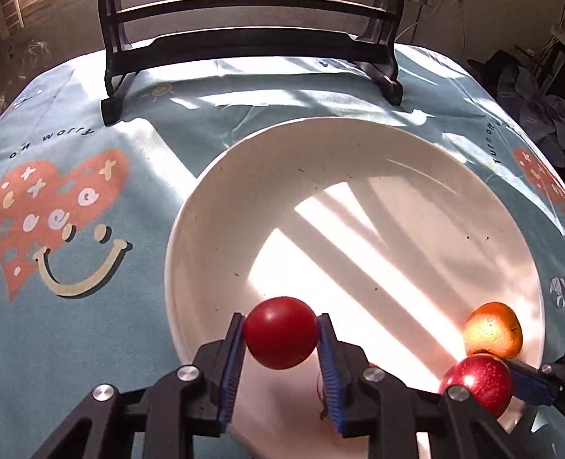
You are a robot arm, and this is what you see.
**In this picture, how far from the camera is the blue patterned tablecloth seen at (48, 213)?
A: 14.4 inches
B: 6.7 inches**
B

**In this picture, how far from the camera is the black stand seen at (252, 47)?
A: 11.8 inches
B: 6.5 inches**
A

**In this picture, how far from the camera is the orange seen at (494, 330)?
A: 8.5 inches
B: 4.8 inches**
B

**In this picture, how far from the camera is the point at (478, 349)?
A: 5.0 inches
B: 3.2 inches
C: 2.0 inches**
A

